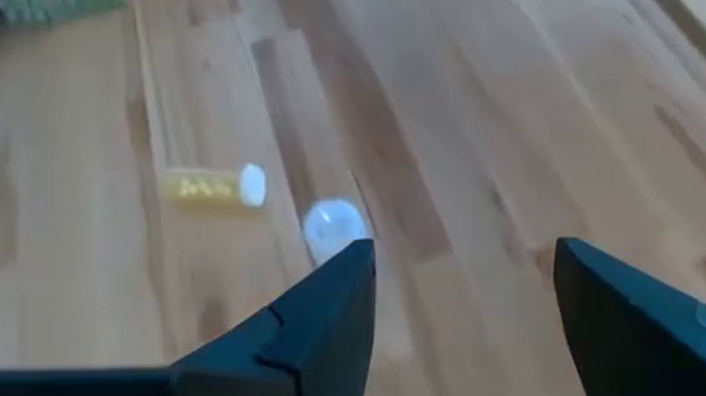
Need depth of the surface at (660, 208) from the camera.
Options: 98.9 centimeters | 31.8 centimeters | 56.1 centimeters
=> 31.8 centimeters
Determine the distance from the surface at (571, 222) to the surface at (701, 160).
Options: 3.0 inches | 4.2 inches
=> 4.2 inches
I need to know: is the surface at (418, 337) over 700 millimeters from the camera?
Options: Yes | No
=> No
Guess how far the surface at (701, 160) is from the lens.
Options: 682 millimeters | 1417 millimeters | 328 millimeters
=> 328 millimeters
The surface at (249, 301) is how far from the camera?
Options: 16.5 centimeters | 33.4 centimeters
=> 33.4 centimeters
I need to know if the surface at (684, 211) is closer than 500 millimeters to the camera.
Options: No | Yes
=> Yes
